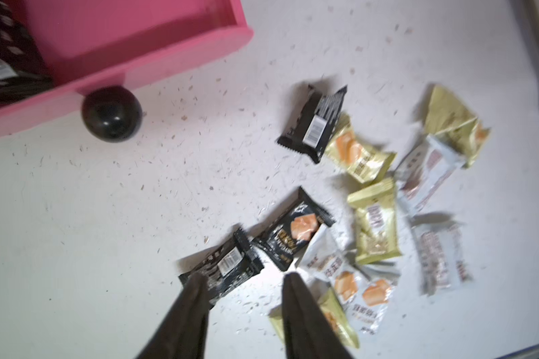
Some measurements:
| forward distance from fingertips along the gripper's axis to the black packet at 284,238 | 5 inches |
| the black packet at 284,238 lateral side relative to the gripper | right |
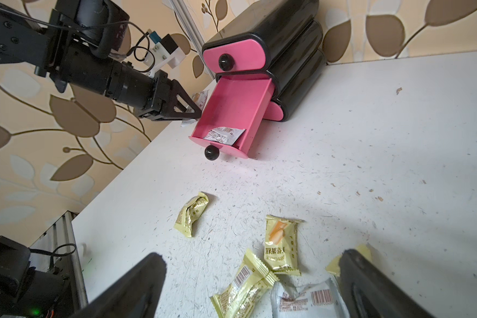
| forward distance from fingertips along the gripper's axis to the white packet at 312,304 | 2 inches |
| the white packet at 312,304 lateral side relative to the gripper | right |
